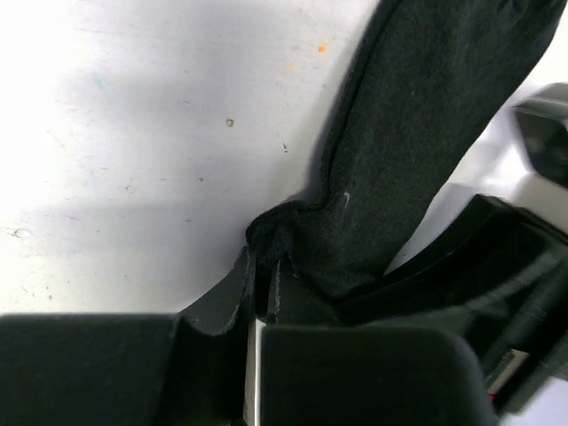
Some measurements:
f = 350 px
State the lateral offset of the black sock located at (438,64) with respect to the gripper tips.

right by 7.4 cm

How far forward must the end effector still travel before its fingertips draw level with the black sock located at (438,64)?

6.9 cm

